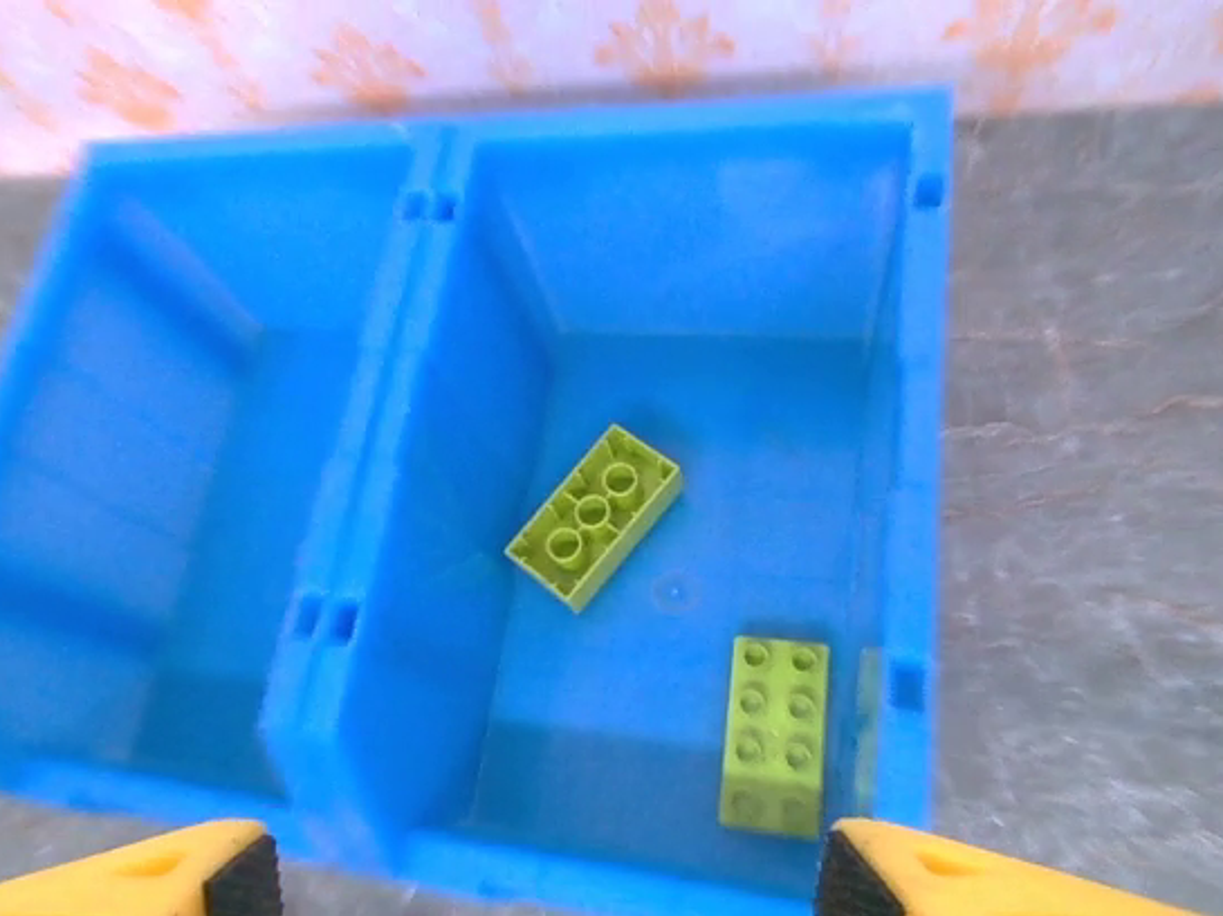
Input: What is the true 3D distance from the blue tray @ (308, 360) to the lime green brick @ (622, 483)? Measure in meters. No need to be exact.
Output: 0.17 meters.
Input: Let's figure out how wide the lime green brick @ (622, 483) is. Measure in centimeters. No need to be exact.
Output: 4 centimeters.
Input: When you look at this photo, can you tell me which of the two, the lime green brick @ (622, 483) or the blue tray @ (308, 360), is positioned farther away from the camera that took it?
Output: The blue tray.
